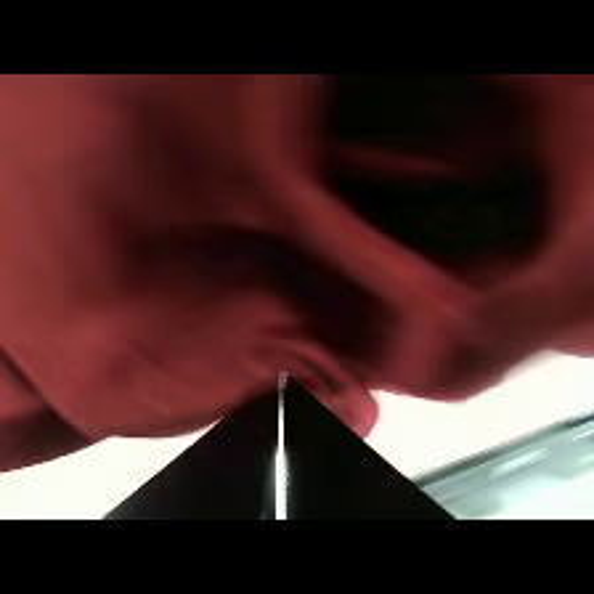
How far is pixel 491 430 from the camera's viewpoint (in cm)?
30.1
